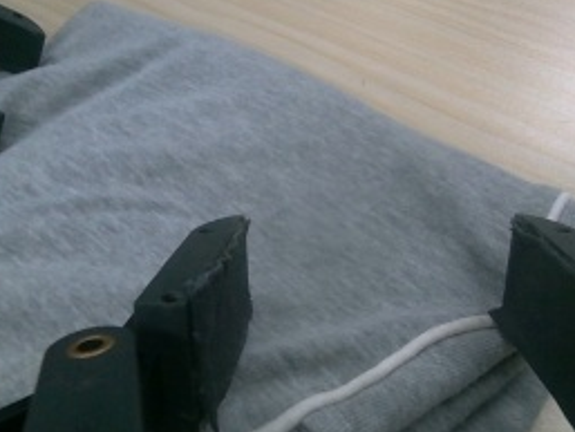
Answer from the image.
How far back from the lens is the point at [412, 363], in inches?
About 3.5 inches
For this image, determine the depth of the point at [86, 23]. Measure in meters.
About 0.212 meters
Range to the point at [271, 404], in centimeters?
About 8.5 centimeters
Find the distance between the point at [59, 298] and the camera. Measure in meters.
About 0.110 meters
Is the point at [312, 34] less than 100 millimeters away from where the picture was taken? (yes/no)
No
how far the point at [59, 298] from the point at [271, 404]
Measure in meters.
About 0.055 meters
